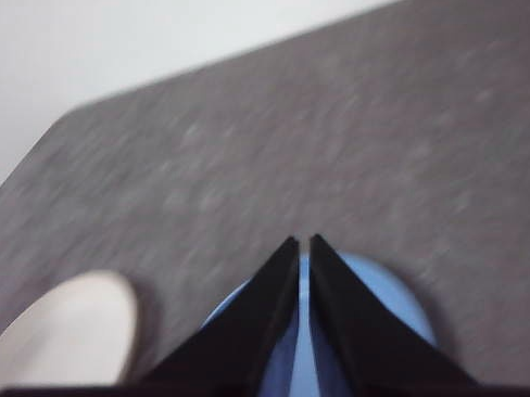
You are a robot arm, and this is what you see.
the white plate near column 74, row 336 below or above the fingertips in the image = below
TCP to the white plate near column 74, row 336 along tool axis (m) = 0.271
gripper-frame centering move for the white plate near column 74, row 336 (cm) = left by 22.1; down by 28.3
